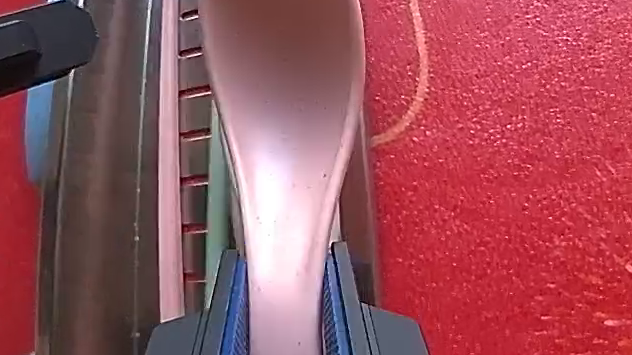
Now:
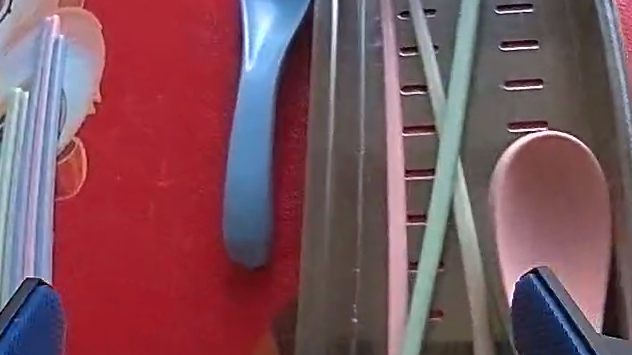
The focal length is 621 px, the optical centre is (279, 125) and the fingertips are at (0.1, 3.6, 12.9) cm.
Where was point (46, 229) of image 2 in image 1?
out of view
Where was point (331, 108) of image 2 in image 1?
[110, 43]
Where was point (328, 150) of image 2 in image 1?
[104, 78]
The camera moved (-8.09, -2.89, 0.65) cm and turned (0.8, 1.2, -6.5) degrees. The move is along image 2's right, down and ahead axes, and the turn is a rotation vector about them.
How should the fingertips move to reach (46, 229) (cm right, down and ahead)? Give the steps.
Same point in image 1: out of view, so can't triangulate
Depth by eye ≈ 24.2 cm
Right of the camera ≈ -9.7 cm
Down from the camera ≈ 4.3 cm
Offset = (right, down, depth) - fingertips = (-9.7, 4.3, 24.2) - (0.1, 3.6, 12.9) = (-9.8, 0.7, 11.3) cm
Between the fingers? no
